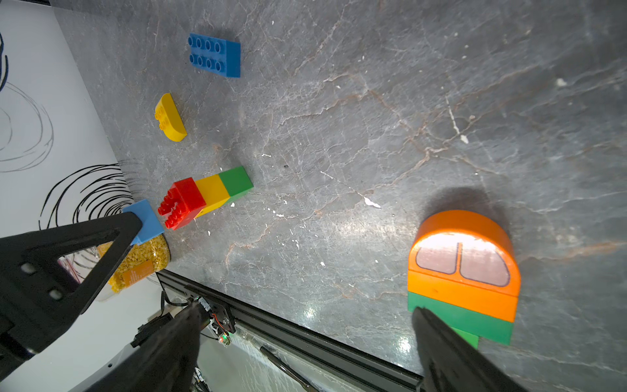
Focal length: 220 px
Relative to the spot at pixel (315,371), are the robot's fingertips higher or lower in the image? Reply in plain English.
In the image, the robot's fingertips appear higher than the spot at pixel (315,371).
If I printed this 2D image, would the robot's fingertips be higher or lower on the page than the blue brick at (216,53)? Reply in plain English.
The robot's fingertips are lower in the 2D image.
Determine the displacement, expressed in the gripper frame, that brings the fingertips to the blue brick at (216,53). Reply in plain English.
It's 9.9 cm to the left, 11.0 cm up and 20.9 cm forward.
